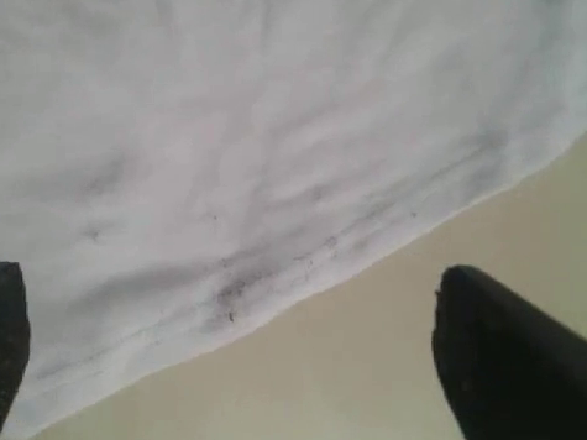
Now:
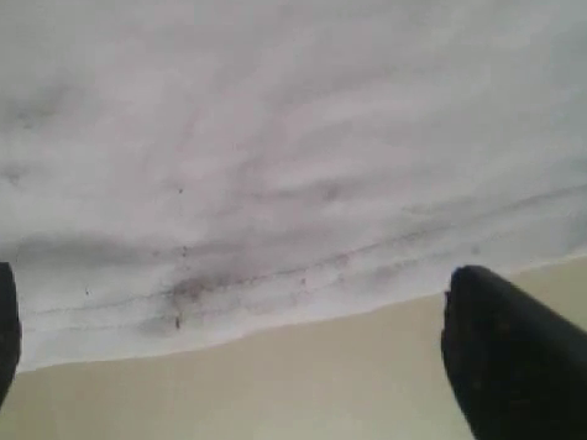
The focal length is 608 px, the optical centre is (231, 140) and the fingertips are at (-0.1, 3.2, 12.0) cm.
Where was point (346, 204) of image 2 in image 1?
[328, 200]
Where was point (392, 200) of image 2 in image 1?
[357, 191]
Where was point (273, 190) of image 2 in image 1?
[278, 202]
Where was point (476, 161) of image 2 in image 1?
[402, 153]
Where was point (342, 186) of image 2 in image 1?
[323, 188]
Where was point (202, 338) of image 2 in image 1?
[249, 323]
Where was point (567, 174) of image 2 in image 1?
[458, 150]
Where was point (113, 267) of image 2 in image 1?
[177, 288]
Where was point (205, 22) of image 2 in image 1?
[213, 92]
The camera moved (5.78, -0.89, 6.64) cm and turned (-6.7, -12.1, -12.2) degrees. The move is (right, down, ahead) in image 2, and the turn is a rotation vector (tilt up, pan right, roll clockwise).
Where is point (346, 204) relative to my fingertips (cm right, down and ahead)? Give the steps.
Match in image 1: (328, 200)
Lens distortion: small
With the camera's turn undone = (328, 200) rotated by (6.7, 12.1, 12.2) degrees = (456, 165)
Disparity in x = 456 - 346 = 110 px
Pixels from centre = 456 - 231 = 225 px
Depth = (focal length * move right - pixels from centre * move ahead) / disparity = (608 * 5.78 - 225 * 6.64) / 110 = (3514.24 - 1494) / 110 = 2020.24 / 110 = 18.4 cm
Right of the camera = (x - centre x) * depth / focal length = (346 - 231) * 18.4 / 608 = 3.5 cm
Down from the camera = (y - centre y) * depth / focal length = (204 - 140) * 18.4 / 608 = 1.9 cm
Offset = (right, down, depth) - fingertips = (3.5, 1.9, 18.4) - (-0.1, 3.2, 12.0) = (3.6, -1.3, 6.4) cm
Between the fingers? no
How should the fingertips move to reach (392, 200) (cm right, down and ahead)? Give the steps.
Match in image 1: (357, 191)
Lens distortion: small
With the camera's turn undone = (357, 191) rotated by (6.7, 12.1, 12.2) degrees = (490, 162)
Disparity in x = 490 - 392 = 98 px
Pixels from centre = 490 - 231 = 259 px
Depth = (focal length * move right - pixels from centre * move ahead) / disparity = (608 * 5.78 - 259 * 6.64) / 98 = (3514.24 - 1719.76) / 98 = 1794.48 / 98 = 18.3 cm
Right of the camera = (x - centre x) * depth / focal length = (392 - 231) * 18.3 / 608 = 4.8 cm
Down from the camera = (y - centre y) * depth / focal length = (200 - 140) * 18.3 / 608 = 1.8 cm
Offset = (right, down, depth) - fingertips = (4.8, 1.8, 18.3) - (-0.1, 3.2, 12.0) = (4.9, -1.4, 6.3) cm
Between the fingers? no
